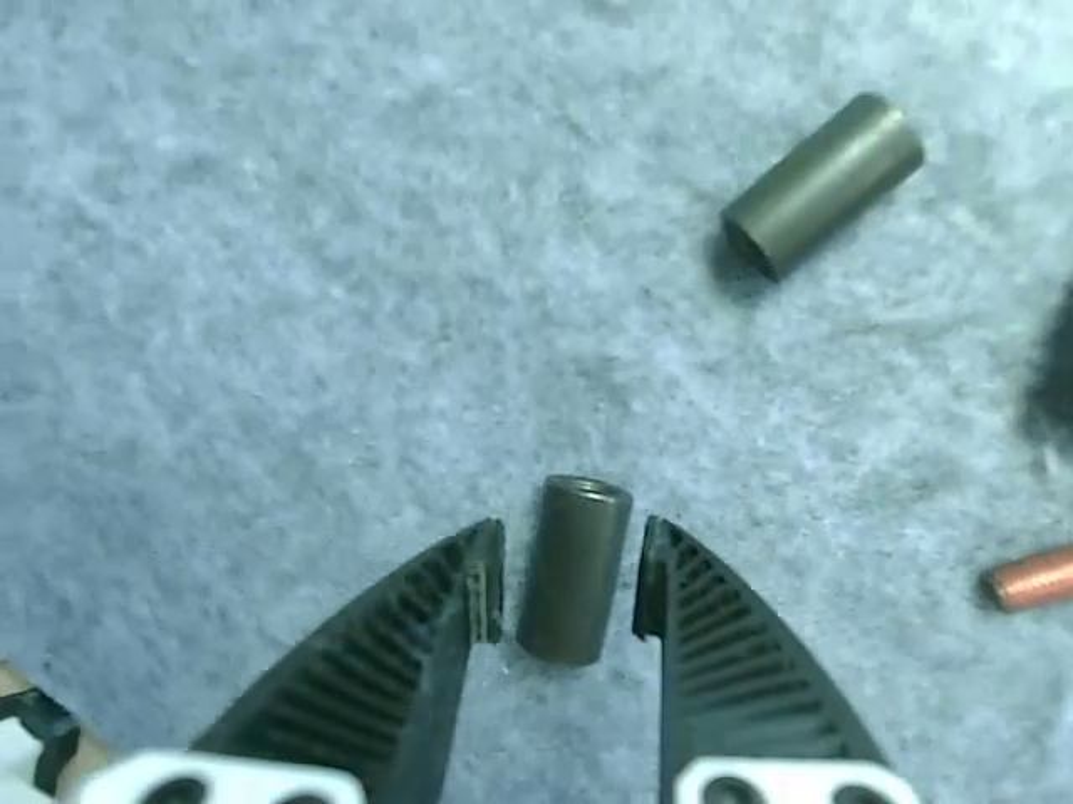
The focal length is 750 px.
[INFO] max dimension of the sleeve (cm): 3.6
[INFO] depth of the sleeve (cm): 14.6
[INFO] width across the sleeve (cm): 1.7
